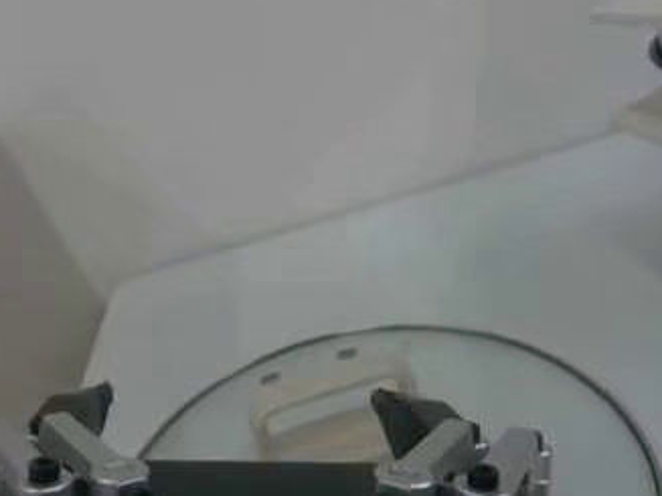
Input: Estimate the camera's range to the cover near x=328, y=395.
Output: 34.5 cm
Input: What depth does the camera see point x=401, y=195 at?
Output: 70.2 cm
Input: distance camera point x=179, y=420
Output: 43.6 cm
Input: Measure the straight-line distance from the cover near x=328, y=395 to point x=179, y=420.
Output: 14.0 cm
